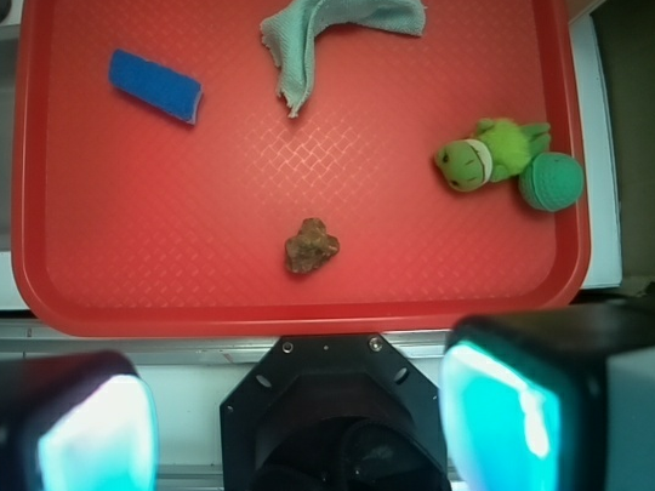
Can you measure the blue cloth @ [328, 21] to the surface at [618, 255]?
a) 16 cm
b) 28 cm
b)
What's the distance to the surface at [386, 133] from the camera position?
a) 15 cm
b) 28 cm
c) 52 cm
b)
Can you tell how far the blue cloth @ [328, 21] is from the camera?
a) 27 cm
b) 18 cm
a)
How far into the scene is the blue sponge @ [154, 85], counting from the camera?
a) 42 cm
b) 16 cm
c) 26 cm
c)
